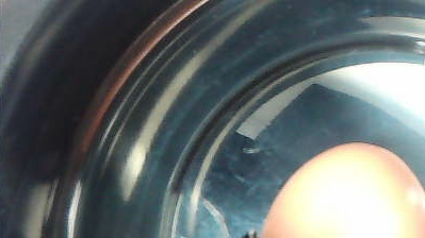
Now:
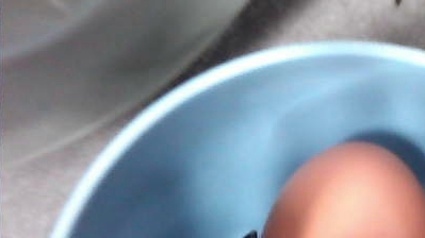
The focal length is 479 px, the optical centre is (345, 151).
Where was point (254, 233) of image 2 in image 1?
on the gripper
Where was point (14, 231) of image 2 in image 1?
out of view
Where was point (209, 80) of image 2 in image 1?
out of view
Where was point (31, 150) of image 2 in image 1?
out of view
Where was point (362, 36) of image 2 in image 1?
out of view
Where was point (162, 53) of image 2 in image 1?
out of view
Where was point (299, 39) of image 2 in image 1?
out of view
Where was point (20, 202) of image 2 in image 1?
out of view
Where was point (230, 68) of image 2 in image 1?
out of view
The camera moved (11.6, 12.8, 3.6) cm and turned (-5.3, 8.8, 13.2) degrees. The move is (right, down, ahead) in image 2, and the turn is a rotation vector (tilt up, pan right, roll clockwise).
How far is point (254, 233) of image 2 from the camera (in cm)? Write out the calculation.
In image 1: it moves with the camera, so can't triangulate
Depth ≈ 12.6 cm
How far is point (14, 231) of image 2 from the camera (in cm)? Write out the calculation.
In image 1: out of view, so can't triangulate
Depth ≈ 14.8 cm
